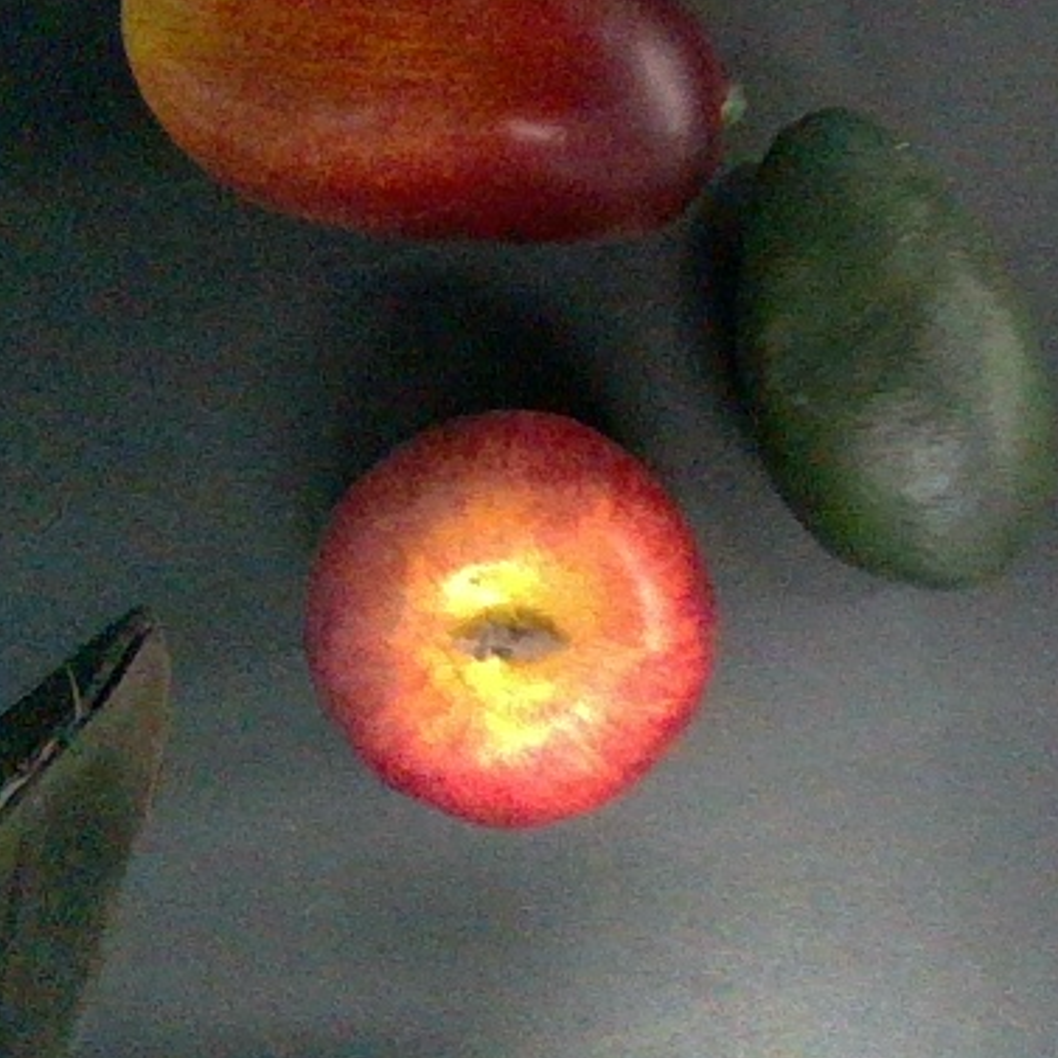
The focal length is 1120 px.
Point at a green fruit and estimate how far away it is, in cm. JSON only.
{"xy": [891, 346], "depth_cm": 20.0}
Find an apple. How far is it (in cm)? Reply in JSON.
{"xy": [512, 618], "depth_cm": 18.4}
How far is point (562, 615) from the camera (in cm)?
18.4
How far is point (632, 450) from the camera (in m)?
0.25
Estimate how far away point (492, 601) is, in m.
0.18
